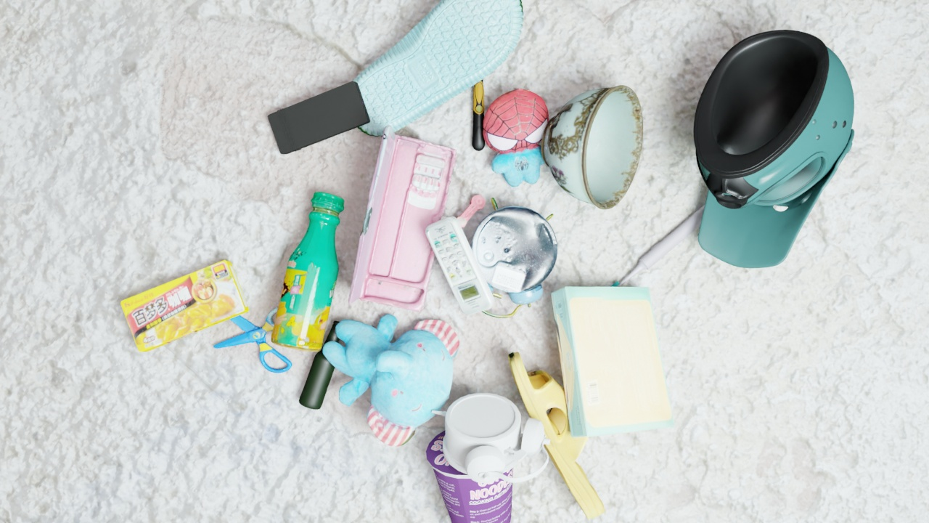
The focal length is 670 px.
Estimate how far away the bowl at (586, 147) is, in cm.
88.7
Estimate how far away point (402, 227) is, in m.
0.823
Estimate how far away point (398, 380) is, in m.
0.831
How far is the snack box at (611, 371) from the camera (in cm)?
89.0
